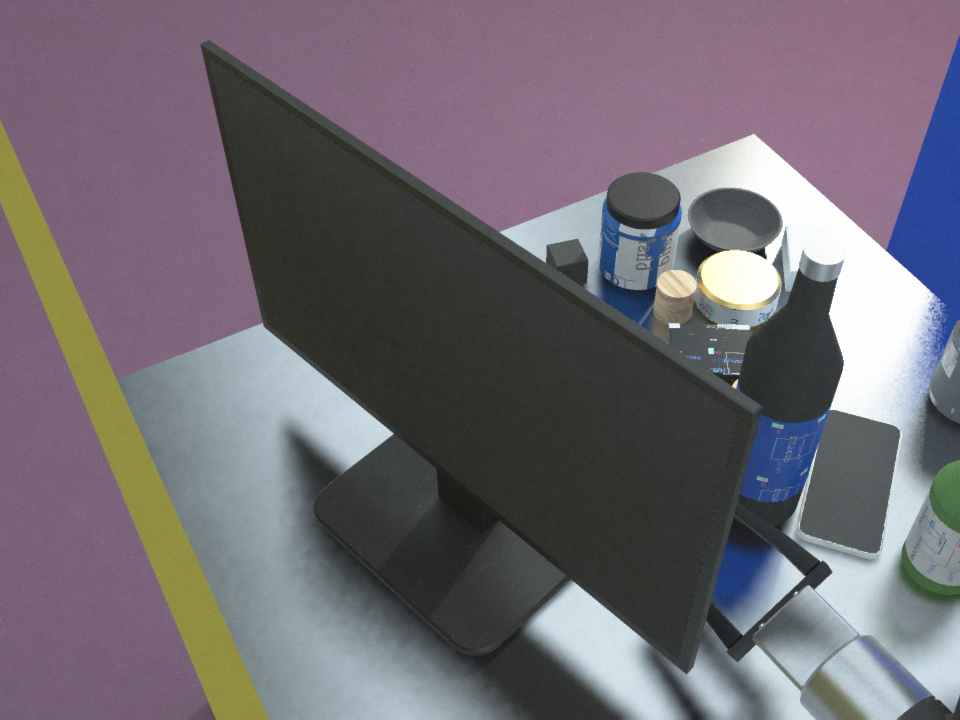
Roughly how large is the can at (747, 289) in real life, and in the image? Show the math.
Physical size ~ 8.1 cm
Endpoints: (697, 283), (779, 293)
Apparent size = sqrt((779 - 697)**2 + (293 - 283)**2) = 83 px
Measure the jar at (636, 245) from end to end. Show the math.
Physical size ~ 11.8 cm
Endpoints: (631, 288), (647, 173)
Apparent size = sqrt((647 - 631)**2 + (288 - 173)**2) = 116 px
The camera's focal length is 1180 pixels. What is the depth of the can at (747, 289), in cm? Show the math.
Distance = focal length * physical size / apparent size = 1180 * 8.1 / 83 = 115.2 cm
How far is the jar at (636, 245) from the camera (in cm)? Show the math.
Distance = focal length * physical size / apparent size = 1180 * 11.8 / 116 = 120.0 cm
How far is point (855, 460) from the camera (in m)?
1.075
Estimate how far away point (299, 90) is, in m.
2.642
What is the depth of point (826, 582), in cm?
100.2
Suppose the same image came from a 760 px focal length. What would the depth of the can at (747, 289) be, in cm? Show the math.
Distance = focal length * physical size / apparent size = 760 * 8.1 / 83 = 74.2 cm
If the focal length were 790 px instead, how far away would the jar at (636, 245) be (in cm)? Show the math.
Distance = focal length * physical size / apparent size = 790 * 11.8 / 116 = 80.4 cm
